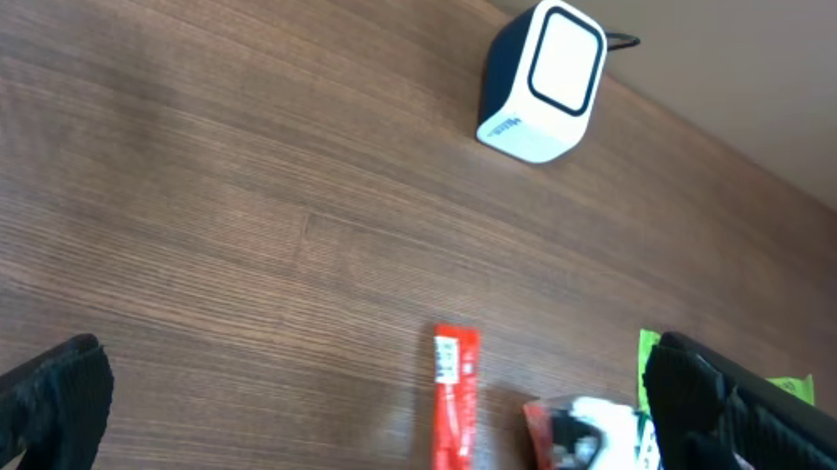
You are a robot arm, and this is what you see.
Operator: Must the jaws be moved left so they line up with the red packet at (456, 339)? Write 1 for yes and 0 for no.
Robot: 0
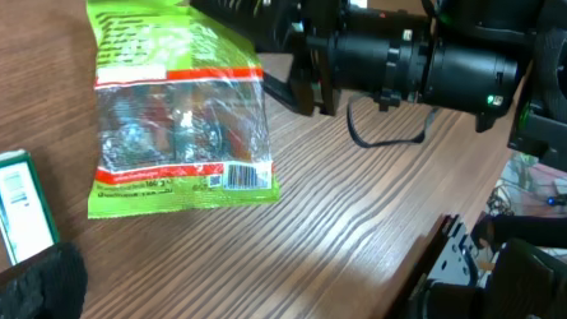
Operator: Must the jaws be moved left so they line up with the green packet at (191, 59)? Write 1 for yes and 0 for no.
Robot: 1
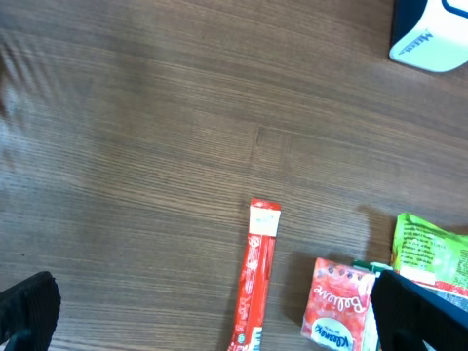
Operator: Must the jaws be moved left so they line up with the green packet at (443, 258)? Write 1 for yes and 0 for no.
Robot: 0
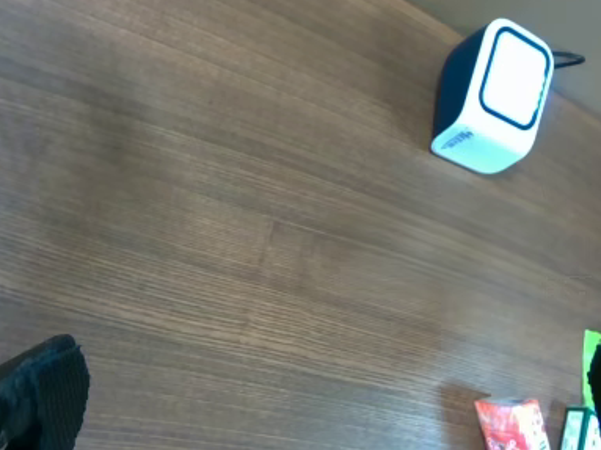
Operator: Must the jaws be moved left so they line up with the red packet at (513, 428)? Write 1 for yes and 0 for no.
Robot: 0
